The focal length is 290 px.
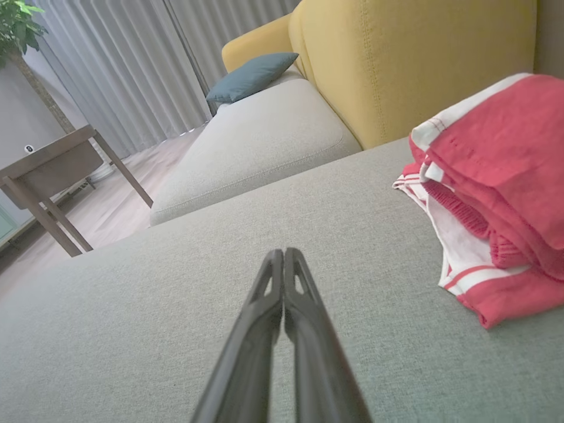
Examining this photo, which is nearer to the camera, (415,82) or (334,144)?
(415,82)

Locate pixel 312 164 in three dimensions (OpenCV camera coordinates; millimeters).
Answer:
(67, -103, 655)

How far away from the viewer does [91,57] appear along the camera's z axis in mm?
3416

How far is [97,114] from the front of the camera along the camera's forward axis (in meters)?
3.719

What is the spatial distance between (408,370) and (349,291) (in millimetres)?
73

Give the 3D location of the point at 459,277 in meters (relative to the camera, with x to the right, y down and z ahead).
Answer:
(0.120, 0.045, 0.191)

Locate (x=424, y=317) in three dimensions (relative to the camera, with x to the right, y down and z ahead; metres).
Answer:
(0.099, 0.074, 0.195)

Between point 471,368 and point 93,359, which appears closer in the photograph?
point 471,368

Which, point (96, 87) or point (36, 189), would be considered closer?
point (36, 189)

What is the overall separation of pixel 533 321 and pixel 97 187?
361.7 cm

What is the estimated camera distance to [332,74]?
2.684 feet

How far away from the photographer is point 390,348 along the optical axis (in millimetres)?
187

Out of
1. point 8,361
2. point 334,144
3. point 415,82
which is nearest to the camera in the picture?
point 8,361

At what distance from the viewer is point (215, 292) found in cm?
28.7

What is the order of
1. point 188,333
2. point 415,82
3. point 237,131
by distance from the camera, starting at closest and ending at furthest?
point 188,333 < point 415,82 < point 237,131

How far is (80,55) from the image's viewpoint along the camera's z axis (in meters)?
3.401

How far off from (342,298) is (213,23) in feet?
12.585

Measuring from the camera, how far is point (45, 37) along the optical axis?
3289 mm

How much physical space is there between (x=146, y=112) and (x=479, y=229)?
4.170 meters

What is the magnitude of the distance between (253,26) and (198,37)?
2.055 ft

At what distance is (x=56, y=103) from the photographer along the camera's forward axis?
307.1 cm

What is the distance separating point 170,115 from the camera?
3.753 metres
